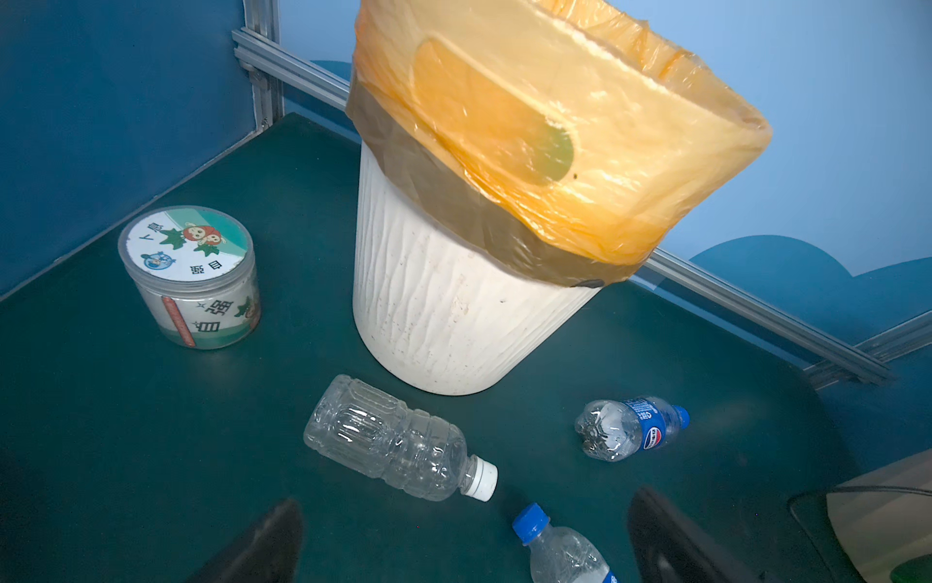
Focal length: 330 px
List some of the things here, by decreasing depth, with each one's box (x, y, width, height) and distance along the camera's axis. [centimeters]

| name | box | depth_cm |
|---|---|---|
| clear plastic bottle | [575, 396, 115, 66] | 34.7 |
| clear plastic bottle | [512, 503, 105, 80] | 26.2 |
| white trash can | [353, 143, 246, 252] | 25.0 |
| clear plastic bottle | [304, 375, 194, 126] | 24.8 |
| round plastic jar | [118, 206, 143, 143] | 23.8 |

